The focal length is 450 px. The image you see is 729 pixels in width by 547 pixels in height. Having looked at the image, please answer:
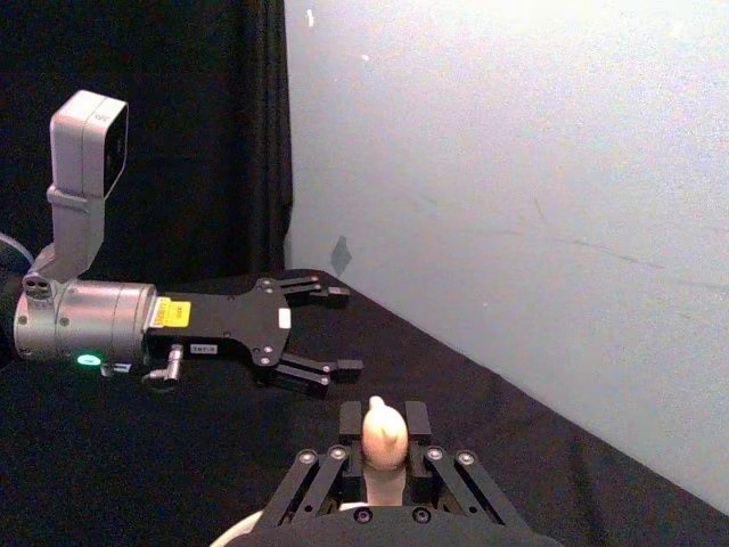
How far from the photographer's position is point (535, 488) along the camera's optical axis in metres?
0.36

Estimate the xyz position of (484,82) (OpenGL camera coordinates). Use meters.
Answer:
(0.138, 0.215, -0.503)

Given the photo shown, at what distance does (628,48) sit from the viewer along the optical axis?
1.232 ft

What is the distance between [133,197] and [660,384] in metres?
0.84

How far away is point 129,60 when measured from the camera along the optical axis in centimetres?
76.2

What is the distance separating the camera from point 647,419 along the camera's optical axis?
404 mm

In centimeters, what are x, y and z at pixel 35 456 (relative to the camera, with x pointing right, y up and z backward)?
(-26.5, -14.8, -36.1)

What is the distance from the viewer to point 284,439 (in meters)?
0.41

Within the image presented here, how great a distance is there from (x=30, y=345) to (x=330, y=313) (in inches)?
17.05

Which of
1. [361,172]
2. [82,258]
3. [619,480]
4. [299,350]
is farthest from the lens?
[361,172]

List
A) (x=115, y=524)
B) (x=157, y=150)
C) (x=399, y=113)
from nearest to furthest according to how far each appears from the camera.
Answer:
(x=115, y=524)
(x=399, y=113)
(x=157, y=150)

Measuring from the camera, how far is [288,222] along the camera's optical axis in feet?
3.22

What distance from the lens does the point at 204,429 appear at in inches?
16.10

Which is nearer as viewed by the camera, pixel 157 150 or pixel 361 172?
pixel 361 172

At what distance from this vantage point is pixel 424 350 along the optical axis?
0.58 metres

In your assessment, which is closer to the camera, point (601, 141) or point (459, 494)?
point (459, 494)

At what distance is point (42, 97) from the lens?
0.71 meters

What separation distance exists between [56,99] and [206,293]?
39.6cm

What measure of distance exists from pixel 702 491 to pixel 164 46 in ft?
3.14

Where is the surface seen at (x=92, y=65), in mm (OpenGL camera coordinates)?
(-446, 345, -736)

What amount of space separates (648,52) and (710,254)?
17.1cm

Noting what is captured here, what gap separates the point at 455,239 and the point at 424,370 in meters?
0.17
